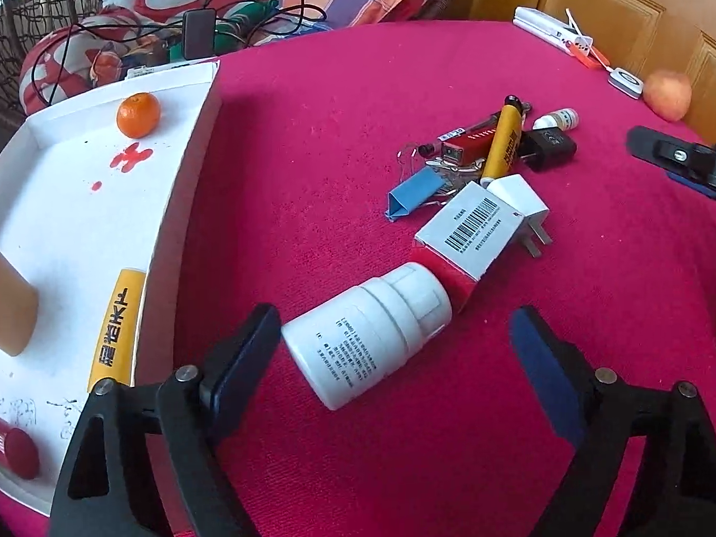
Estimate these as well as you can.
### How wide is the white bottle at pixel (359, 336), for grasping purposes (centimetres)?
About 3cm, judging by the image.

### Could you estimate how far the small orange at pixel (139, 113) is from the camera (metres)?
Around 0.18m.

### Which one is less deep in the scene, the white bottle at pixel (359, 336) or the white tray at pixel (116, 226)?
The white bottle, I think.

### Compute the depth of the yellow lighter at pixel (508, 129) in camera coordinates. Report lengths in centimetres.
Estimated at 19cm.

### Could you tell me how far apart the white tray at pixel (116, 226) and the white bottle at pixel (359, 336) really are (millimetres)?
170mm or so.

